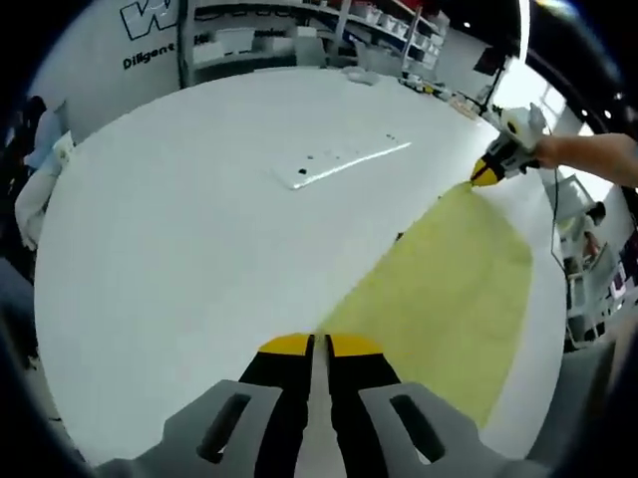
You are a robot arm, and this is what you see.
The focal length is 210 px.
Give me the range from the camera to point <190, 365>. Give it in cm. Roughly 11 centimeters.
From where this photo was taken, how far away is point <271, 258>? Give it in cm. Roughly 18 centimeters.
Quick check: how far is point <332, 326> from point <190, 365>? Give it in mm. Roughly 117 millimeters.
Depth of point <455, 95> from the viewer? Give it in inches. Roughly 43 inches.
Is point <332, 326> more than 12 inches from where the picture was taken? No.
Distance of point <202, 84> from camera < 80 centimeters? Yes.
